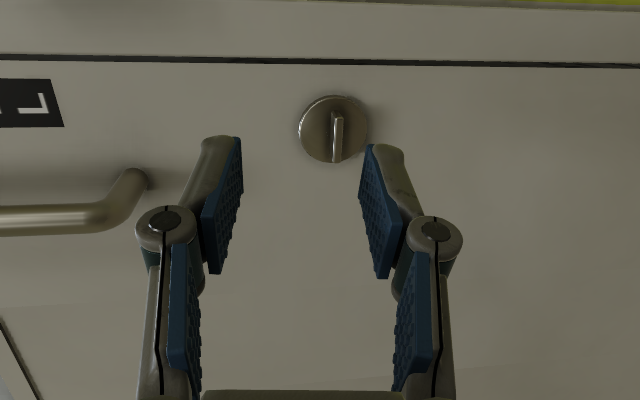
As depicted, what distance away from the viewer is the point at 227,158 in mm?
126

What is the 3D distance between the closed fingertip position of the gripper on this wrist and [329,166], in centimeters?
14.9

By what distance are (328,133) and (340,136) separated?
0.017 metres

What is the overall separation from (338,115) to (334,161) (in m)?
0.030

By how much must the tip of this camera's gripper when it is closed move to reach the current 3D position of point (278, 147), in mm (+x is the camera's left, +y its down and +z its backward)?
(23, -33, -135)

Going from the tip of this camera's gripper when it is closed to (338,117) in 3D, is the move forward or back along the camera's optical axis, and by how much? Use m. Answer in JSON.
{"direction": "forward", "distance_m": 0.106}

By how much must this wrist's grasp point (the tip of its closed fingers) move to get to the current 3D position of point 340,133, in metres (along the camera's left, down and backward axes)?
(-0.019, -0.038, -0.110)

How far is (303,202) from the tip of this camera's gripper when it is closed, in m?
0.159

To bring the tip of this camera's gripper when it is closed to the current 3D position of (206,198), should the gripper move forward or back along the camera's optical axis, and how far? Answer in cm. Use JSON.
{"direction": "back", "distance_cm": 2.6}

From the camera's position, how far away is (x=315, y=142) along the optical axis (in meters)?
0.266

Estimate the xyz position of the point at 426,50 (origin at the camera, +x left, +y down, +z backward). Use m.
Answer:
(-0.068, -0.096, -0.248)

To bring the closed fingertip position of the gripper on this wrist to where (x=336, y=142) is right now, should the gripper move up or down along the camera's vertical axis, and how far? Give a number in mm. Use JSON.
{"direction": "up", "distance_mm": 33}

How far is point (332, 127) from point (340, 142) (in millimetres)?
11

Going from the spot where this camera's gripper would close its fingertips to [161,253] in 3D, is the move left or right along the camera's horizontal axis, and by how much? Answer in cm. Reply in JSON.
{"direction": "left", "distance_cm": 3.2}

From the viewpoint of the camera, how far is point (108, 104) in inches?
9.55

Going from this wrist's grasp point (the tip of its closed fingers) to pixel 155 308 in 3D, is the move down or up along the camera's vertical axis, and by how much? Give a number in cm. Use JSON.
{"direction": "down", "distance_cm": 2.8}

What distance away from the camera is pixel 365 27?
0.775 feet

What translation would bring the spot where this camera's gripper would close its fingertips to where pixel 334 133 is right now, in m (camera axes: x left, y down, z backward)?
(-0.015, -0.039, -0.111)

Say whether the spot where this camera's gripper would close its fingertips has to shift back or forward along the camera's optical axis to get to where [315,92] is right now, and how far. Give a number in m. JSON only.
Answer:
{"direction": "forward", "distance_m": 0.119}

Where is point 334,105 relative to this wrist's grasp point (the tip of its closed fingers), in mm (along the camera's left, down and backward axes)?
(-16, -58, -119)
